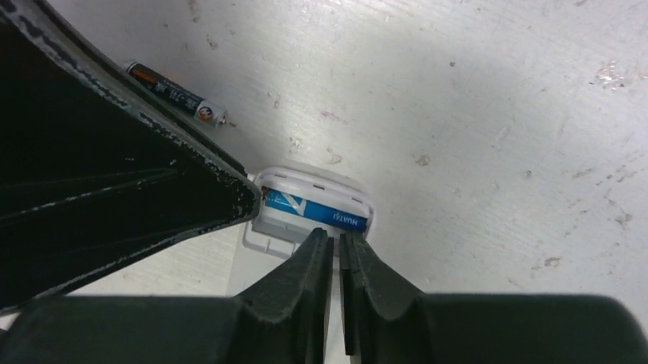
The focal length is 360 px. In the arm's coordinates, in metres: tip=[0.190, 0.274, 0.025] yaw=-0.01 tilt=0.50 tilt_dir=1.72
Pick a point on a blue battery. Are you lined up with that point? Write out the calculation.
Blue battery: at (281, 201)
Spot straight below the gripper: (335, 232)
Gap right in the image: about -0.021 m
Gap up in the image: about 0.014 m
Image right, in the arm's axes = (cos(yaw), sin(yaw)) = (cos(-0.01), sin(-0.01)) = (1.000, -0.010)
Image up, in the arm's axes = (-sin(yaw), cos(yaw)) = (0.010, 1.000)
Move = gap right * image right + gap up * image up = -0.021 * (1.000, -0.010) + 0.014 * (0.010, 1.000) = (-0.021, 0.014) m
Goal = tip + move = (0.190, 0.274) + (-0.021, 0.014) = (0.169, 0.288) m
Length of the move = sqrt((-0.021)^2 + 0.014^2) = 0.025 m
Lined up (within 0.02 m)? 0.025 >= 0.02, so no
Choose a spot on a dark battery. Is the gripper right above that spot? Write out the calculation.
Dark battery: at (164, 88)
Spot straight below the gripper: (335, 232)
Gap right in the image: about -0.066 m
Gap up in the image: about 0.057 m
Image right, in the arm's axes = (cos(yaw), sin(yaw)) = (cos(-0.01), sin(-0.01)) = (1.000, -0.010)
Image up, in the arm's axes = (-sin(yaw), cos(yaw)) = (0.010, 1.000)
Move = gap right * image right + gap up * image up = -0.066 * (1.000, -0.010) + 0.057 * (0.010, 1.000) = (-0.065, 0.058) m
Goal = tip + move = (0.190, 0.274) + (-0.065, 0.058) = (0.125, 0.332) m
Length of the move = sqrt((-0.065)^2 + 0.058^2) = 0.087 m
Lined up (within 0.02 m)? 0.087 >= 0.02, so no
